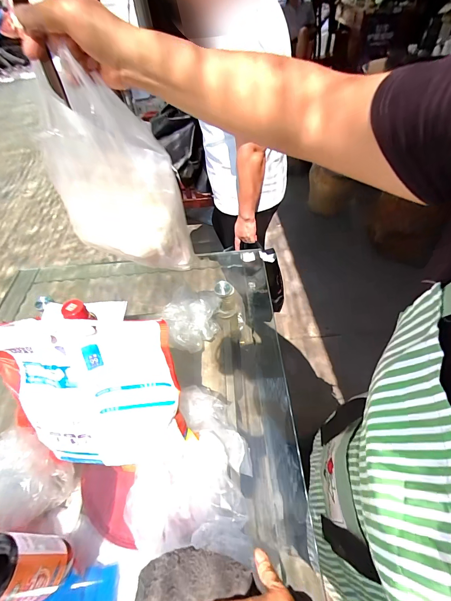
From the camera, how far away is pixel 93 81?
0.356 metres

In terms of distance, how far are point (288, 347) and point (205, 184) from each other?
0.887 m

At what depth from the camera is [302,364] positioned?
1.469m

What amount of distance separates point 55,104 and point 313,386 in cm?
136.1

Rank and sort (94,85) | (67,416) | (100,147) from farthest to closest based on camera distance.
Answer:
(67,416), (100,147), (94,85)

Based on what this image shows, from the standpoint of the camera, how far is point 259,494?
3.822 ft

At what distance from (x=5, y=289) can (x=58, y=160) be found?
2270 millimetres

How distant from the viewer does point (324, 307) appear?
1.671 metres

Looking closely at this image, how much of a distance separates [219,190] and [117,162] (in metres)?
0.730

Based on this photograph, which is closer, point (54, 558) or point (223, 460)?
point (54, 558)

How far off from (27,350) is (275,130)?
455 millimetres

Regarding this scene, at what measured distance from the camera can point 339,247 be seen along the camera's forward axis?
1.943 m

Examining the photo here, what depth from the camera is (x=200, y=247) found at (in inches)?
84.03

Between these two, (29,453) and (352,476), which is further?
(29,453)

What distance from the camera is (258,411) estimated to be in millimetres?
1327

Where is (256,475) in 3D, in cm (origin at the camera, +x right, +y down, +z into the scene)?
(12.5, 71.7, 121.7)

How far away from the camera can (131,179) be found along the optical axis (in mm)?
435

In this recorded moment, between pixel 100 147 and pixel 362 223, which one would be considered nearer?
pixel 100 147

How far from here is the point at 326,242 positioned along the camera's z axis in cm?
195.2

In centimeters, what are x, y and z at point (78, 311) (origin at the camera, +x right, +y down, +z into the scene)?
(-22.1, 1.7, 44.6)

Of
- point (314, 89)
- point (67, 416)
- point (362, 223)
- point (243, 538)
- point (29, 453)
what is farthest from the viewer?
point (362, 223)

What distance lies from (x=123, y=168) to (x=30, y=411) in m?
0.409

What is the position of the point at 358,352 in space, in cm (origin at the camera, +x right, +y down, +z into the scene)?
(64.7, 25.1, 144.4)
